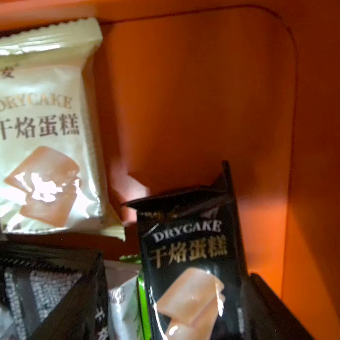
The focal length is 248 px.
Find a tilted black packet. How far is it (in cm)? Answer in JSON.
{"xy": [192, 266], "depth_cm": 9.7}
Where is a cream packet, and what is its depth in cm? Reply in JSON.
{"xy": [39, 125], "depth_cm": 8.8}
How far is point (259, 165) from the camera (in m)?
0.11
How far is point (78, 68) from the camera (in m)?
0.08
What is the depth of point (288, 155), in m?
0.11
